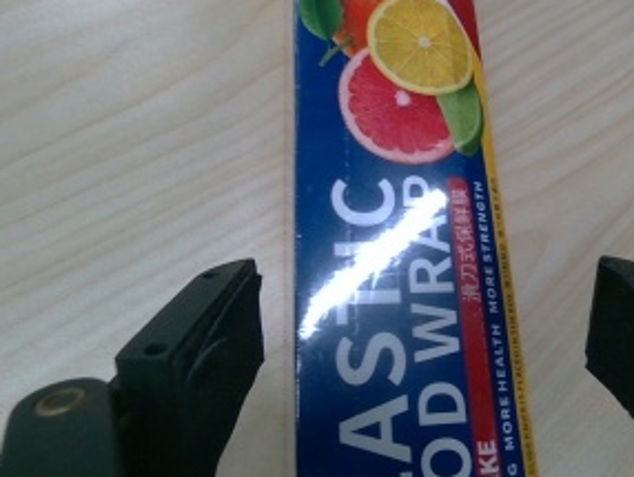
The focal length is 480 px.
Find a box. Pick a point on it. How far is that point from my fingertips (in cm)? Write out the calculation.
Where the fingertips would meet: at (420, 289), depth ≈ 11.4 cm
Box: at (408, 325), depth ≈ 9.7 cm
Forward = object depth - fingertip depth = 9.7 - 11.4 = -1.7 cm
Right of the fingertips ≈ -0.4 cm
Down from the fingertips ≈ 0.6 cm
Distance = √(forward² + right² + down²) = √((-1.7)² + (-0.4)² + 0.6²) = 1.8 cm
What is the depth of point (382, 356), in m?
0.094
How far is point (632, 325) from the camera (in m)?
0.085
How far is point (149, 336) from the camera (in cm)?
7.0
